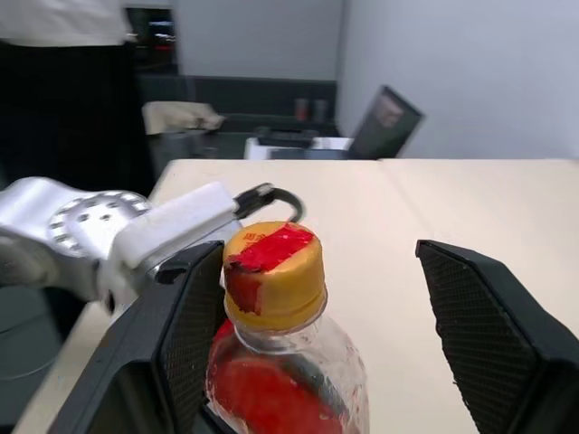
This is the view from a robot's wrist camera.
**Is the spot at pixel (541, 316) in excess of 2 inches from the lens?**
Yep

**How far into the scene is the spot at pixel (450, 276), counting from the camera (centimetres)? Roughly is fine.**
9 centimetres

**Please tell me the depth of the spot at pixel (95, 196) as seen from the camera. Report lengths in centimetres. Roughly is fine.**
23 centimetres

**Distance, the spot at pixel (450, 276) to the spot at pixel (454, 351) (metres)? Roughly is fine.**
0.02 metres

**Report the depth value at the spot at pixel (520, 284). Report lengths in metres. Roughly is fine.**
0.07 metres

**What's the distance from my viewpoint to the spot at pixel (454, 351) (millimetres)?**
84 millimetres

